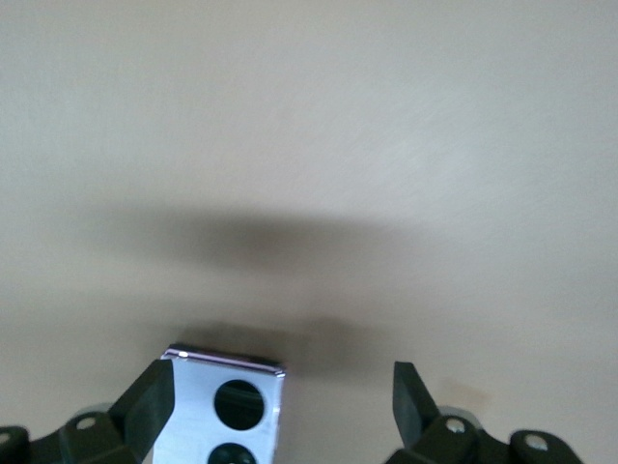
forward reach from the gripper tips to the phone at (222, 411) = 46 millimeters
wrist frame vert delta from the tool axis to the phone at (222, 411) = 49 millimeters down
the phone at (222, 411) lateral position vs fingertips = 40 millimeters to the left
